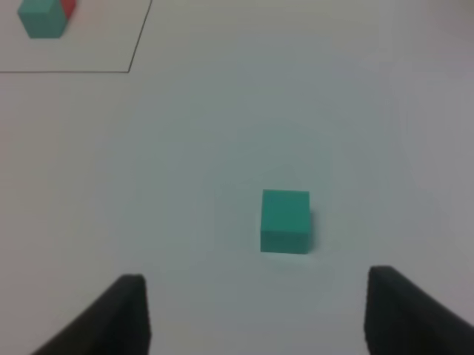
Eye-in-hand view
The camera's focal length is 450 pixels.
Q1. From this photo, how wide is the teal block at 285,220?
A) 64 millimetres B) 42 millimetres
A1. B

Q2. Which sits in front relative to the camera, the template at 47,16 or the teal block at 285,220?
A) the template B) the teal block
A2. B

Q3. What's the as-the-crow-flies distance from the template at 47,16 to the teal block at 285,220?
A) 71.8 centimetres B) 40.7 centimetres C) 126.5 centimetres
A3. B

